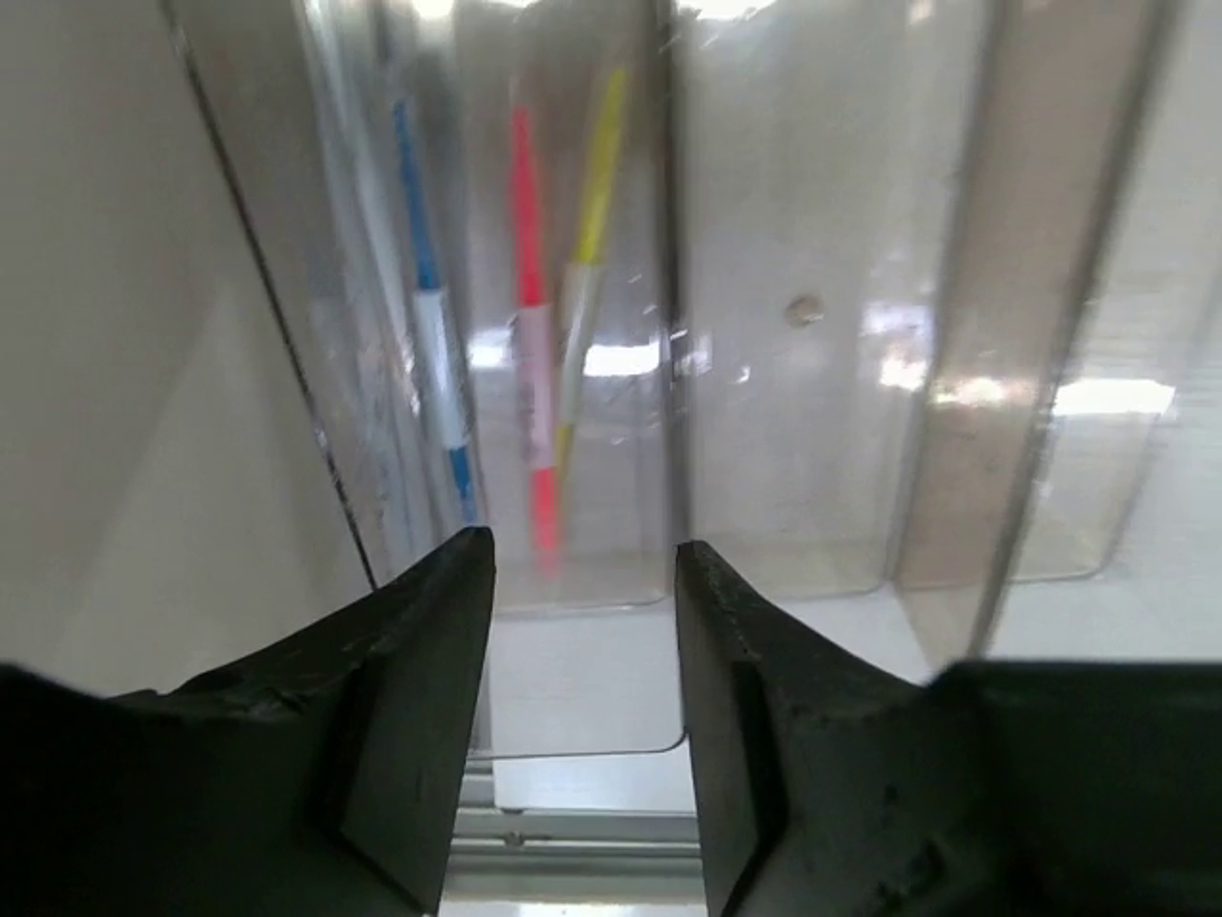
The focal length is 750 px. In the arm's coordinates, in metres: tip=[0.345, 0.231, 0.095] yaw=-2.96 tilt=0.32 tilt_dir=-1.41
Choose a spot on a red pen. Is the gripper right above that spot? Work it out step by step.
Red pen: at (537, 348)
Where the gripper would land: (590, 371)
Error right in the image ≈ -0.015 m
Error up in the image ≈ 0.008 m
Image right, in the arm's axes = (cos(yaw), sin(yaw)) = (cos(-2.96), sin(-2.96)) = (-0.984, -0.181)
Image up, in the arm's axes = (-sin(yaw), cos(yaw)) = (0.181, -0.984)
Move = error right × image right + error up × image up = -0.015 × (-0.984, -0.181) + 0.008 × (0.181, -0.984) = (0.016, -0.005) m
Target = tip + move = (0.345, 0.231) + (0.016, -0.005) = (0.361, 0.226) m
Distance to move = √(0.016² + (-0.005)²) = 0.017 m
Lined up (within 0.02 m)? 0.017 < 0.02, so yes
